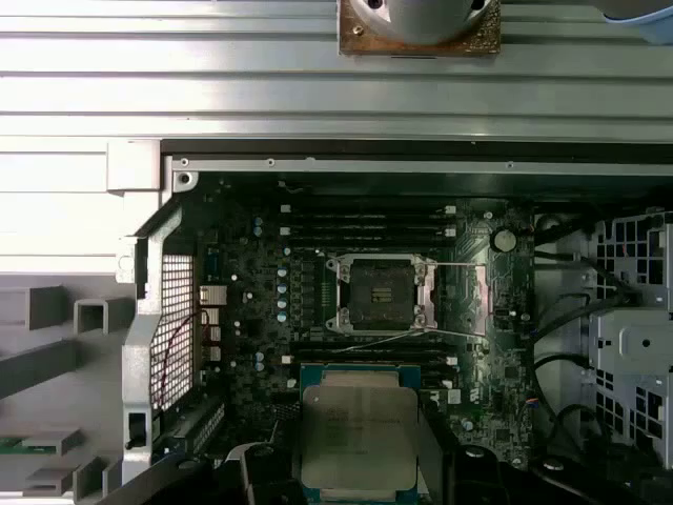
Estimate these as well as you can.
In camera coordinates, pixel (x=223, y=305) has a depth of 0.383 meters.
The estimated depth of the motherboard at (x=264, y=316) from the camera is 0.386 meters.
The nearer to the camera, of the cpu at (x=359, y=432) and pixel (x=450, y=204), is the cpu at (x=359, y=432).
